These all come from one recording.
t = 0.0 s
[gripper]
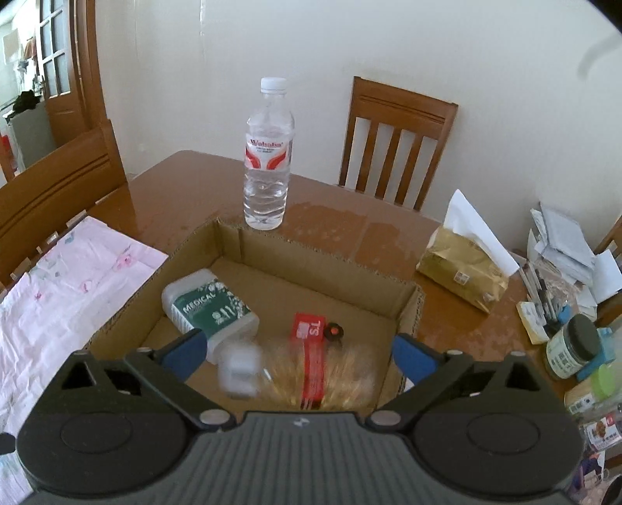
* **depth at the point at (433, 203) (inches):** 44.0
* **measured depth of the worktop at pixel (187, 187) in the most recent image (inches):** 20.1
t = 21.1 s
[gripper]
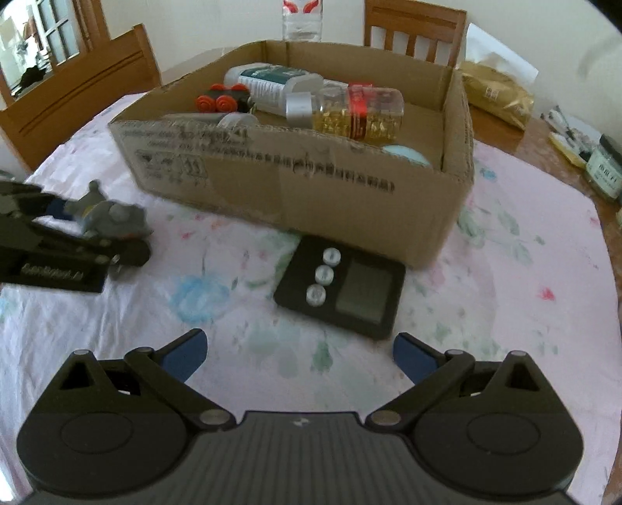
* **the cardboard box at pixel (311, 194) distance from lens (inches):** 6.2
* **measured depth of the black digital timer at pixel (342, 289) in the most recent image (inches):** 6.4
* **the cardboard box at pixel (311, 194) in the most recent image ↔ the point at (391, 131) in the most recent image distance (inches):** 4.4
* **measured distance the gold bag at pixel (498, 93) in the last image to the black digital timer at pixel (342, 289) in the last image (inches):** 15.2
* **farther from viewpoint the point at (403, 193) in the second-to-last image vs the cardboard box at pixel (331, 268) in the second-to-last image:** point at (403, 193) in the second-to-last image
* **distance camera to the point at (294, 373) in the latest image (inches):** 5.7
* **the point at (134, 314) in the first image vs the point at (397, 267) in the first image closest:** point at (134, 314) in the first image
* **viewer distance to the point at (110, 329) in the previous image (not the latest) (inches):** 8.6
